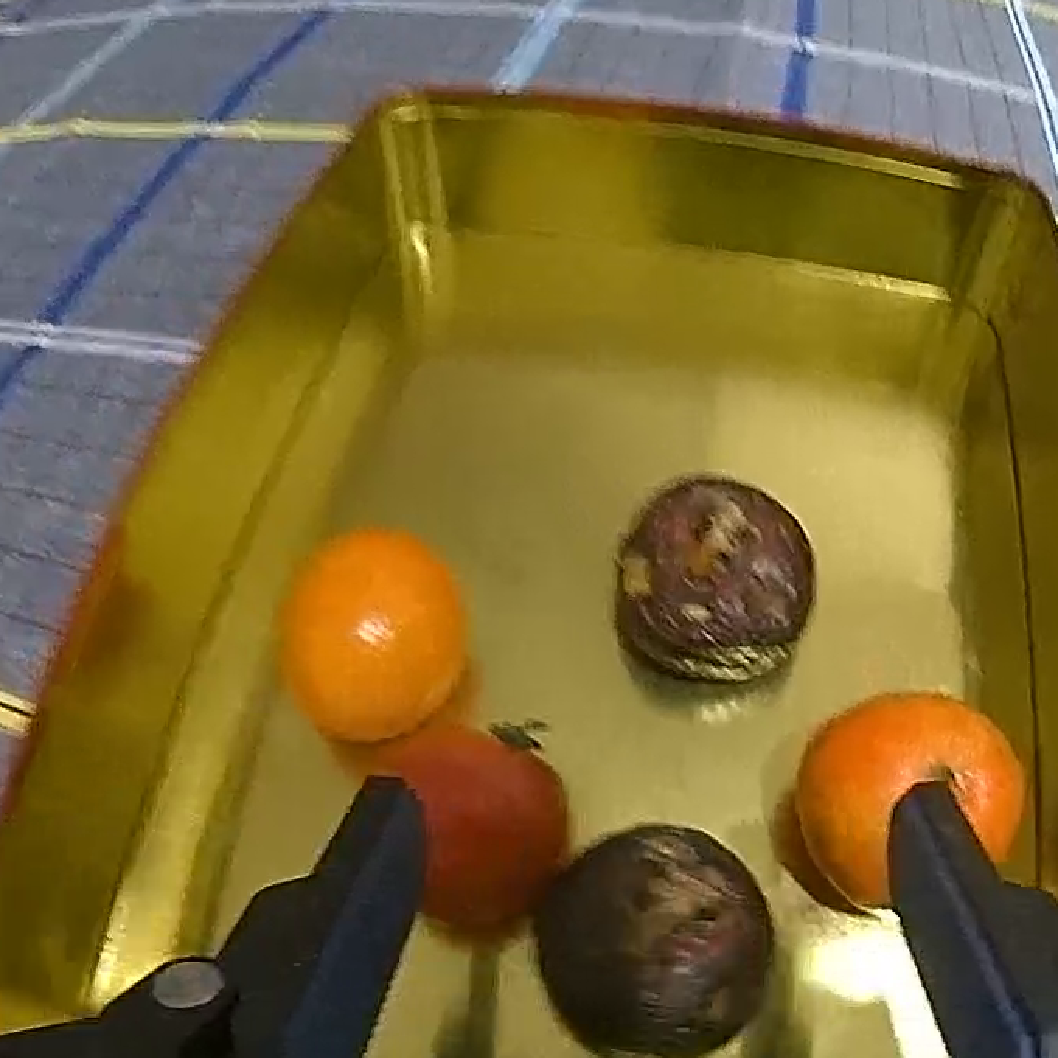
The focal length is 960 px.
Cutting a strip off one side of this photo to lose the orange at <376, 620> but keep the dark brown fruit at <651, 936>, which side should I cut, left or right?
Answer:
left
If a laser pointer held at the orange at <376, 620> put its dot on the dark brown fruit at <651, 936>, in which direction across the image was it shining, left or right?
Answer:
right
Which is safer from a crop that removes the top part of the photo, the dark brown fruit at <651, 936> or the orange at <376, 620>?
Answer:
the dark brown fruit
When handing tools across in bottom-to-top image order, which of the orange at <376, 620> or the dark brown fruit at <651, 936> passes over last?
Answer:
the orange
